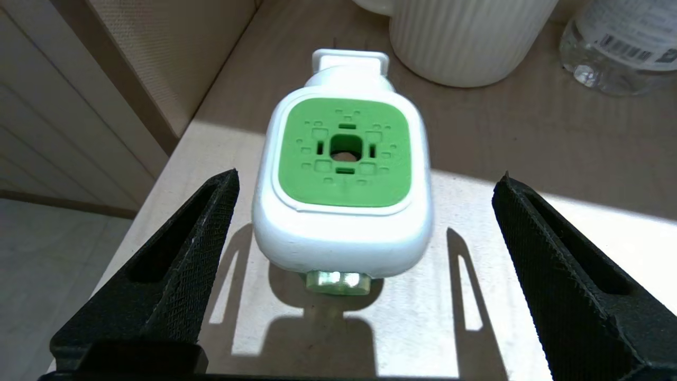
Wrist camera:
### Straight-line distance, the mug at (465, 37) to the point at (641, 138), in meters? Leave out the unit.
0.120

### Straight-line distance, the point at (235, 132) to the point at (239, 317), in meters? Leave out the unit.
0.103

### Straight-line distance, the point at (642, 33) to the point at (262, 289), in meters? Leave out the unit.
0.232

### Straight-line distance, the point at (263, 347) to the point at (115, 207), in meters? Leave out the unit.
0.979

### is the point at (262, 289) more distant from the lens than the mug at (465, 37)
no

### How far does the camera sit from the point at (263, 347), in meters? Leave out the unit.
0.146

